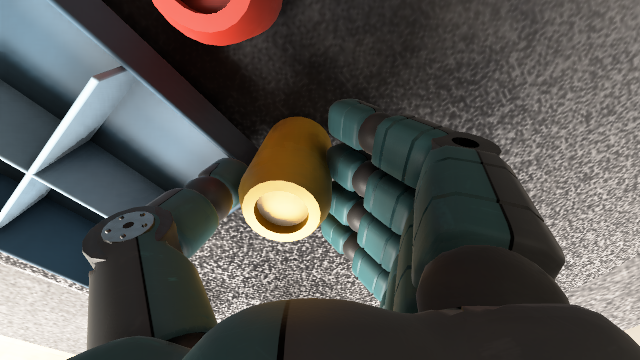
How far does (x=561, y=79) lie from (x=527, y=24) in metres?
0.063

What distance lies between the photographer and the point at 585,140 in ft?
0.811

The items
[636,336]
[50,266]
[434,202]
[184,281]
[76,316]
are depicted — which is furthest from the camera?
[636,336]

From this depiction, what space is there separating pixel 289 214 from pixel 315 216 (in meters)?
0.018

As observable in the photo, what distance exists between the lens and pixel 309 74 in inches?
7.80

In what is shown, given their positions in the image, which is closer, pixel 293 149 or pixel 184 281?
pixel 184 281

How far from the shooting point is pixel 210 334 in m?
0.034

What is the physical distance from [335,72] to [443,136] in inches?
4.91

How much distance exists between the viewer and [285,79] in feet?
0.653

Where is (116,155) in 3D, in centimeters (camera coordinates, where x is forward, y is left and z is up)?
(20.7, 16.9, 2.0)

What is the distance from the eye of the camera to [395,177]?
115mm

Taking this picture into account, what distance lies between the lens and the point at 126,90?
17.2cm

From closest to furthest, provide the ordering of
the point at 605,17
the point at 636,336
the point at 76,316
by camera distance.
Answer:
the point at 605,17
the point at 76,316
the point at 636,336

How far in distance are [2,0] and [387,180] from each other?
243mm

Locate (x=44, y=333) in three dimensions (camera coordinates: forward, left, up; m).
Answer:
(1.689, 1.861, -1.037)

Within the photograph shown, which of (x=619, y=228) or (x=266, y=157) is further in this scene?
(x=619, y=228)

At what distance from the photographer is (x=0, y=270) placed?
1.340 metres

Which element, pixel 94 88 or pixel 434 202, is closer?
pixel 434 202

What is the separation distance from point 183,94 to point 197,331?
14.6 centimetres

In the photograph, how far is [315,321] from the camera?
32mm

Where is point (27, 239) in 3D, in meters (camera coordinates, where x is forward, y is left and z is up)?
(0.213, 0.250, -0.051)

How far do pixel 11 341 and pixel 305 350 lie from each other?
300.5cm

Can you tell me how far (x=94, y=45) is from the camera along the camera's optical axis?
6.23 inches
